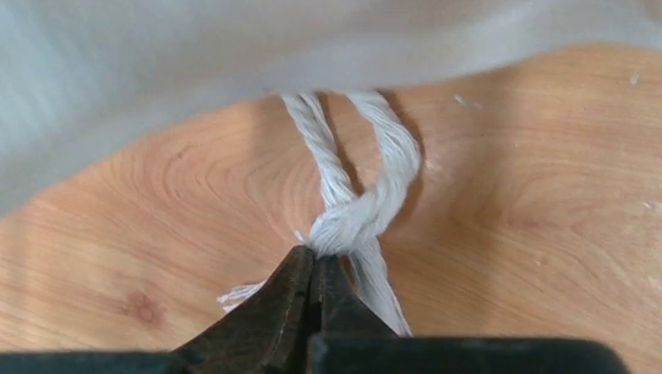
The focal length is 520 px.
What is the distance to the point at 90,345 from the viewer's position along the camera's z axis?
0.625ft

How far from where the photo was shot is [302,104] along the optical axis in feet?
0.480

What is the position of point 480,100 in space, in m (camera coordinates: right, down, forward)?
(0.038, -0.022, 0.132)

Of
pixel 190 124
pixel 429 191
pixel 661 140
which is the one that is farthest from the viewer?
pixel 190 124

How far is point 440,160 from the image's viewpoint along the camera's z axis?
0.137 metres

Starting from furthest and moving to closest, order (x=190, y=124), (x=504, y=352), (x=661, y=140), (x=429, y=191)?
(x=190, y=124) > (x=429, y=191) > (x=661, y=140) > (x=504, y=352)

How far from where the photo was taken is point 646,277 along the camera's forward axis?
0.122 meters

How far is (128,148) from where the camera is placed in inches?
6.81

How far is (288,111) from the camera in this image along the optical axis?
0.494 ft

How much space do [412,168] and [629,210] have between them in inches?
2.07

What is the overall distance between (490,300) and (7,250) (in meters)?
0.179

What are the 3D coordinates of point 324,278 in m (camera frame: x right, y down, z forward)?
(-0.001, 0.021, 0.119)

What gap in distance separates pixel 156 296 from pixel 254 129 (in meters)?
0.068

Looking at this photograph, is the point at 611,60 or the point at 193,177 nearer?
the point at 611,60

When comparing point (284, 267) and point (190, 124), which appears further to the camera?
point (190, 124)

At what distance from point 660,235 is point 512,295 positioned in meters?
0.037

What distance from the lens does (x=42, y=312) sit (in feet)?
0.649

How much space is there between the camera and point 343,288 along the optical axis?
112 mm

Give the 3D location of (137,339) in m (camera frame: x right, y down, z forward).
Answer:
(-0.068, 0.053, 0.182)

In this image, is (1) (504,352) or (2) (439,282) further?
(2) (439,282)

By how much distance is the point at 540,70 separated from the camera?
0.413ft

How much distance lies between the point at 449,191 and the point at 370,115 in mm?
29

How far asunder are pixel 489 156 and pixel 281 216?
2.44 inches
